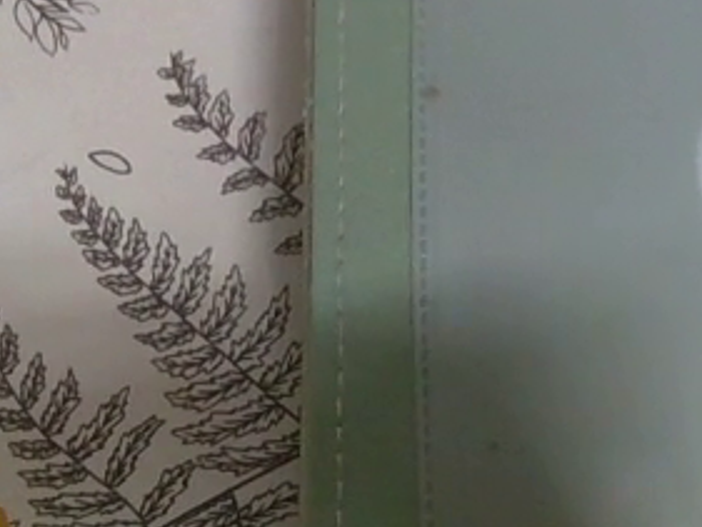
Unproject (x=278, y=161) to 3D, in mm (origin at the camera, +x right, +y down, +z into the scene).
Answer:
(-9, -13, 123)

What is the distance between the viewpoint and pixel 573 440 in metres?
0.12

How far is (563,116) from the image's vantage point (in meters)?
0.12

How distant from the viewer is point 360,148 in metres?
0.12

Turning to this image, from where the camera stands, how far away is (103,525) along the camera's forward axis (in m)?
0.11

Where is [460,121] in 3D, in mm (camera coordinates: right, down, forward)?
(14, -18, 121)

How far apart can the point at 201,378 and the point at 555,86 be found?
2.27 inches

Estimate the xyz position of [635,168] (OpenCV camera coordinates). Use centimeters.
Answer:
(3.7, -1.2, 12.4)

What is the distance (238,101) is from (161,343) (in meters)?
0.03

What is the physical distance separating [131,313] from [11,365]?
1.5 centimetres

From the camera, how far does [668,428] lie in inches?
4.68

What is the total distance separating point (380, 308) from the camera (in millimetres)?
116

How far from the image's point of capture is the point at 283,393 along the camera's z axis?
0.12m

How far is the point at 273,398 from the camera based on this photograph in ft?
0.39

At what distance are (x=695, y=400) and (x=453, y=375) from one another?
0.03 meters

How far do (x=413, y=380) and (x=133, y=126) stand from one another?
0.152 ft

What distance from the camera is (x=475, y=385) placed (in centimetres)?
11.6
